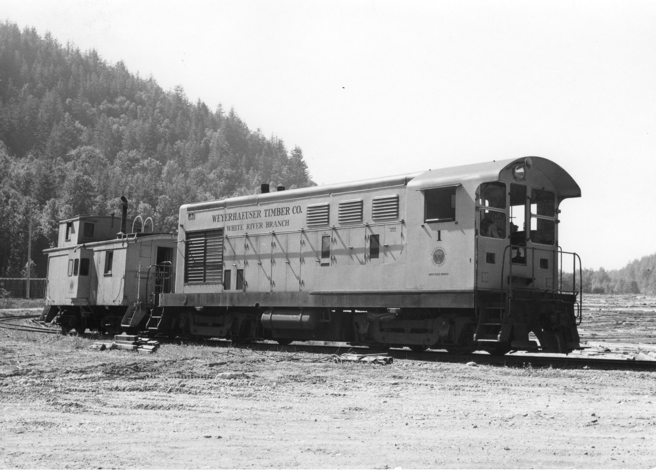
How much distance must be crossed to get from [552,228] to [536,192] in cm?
91

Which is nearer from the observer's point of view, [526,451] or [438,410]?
[526,451]

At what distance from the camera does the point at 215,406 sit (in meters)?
8.16

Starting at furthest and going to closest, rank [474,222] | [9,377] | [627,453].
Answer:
[474,222] → [9,377] → [627,453]

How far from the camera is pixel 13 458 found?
5.58 metres

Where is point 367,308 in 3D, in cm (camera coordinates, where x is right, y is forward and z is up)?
(87, 1490, -161)

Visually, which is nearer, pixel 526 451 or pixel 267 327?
pixel 526 451

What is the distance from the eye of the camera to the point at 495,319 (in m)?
13.1

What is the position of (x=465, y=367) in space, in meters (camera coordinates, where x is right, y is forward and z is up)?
(2.44, 12.01, -2.35)

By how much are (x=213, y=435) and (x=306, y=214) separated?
33.7ft

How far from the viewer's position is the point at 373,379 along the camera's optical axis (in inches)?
418

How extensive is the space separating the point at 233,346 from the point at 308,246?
3.12 meters

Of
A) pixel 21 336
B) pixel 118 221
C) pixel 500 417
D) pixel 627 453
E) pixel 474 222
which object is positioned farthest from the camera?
pixel 118 221

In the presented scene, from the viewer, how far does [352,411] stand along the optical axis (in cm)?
793

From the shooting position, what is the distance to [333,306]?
50.3 ft

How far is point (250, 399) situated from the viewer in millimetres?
8805

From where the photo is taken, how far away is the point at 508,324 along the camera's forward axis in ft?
41.8

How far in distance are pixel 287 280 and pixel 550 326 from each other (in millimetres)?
6400

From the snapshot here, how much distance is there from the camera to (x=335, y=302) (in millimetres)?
15312

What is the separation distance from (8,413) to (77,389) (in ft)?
5.67

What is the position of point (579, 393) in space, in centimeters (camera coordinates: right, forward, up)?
(340, 917, -215)

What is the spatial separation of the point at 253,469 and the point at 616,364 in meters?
9.24

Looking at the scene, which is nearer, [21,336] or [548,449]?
[548,449]
